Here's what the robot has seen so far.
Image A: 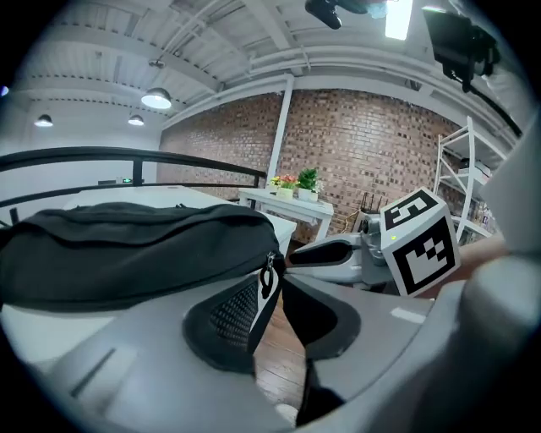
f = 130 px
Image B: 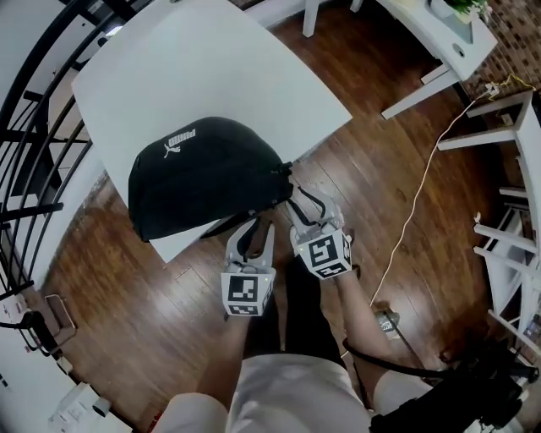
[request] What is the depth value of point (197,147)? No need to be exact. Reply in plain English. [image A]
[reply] About 2.7m.
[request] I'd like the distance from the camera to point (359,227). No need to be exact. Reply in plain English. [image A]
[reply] Its depth is about 1.3m.
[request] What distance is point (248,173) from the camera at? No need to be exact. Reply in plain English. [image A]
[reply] 1.6m or so.
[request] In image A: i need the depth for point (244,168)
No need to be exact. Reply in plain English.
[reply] The depth is 1.5m.
